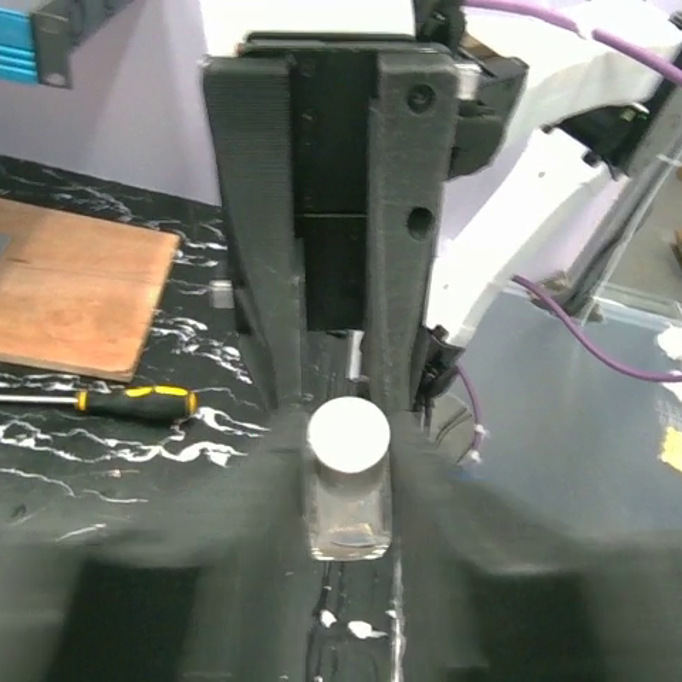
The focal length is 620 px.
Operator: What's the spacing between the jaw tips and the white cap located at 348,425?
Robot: 2.7 cm.
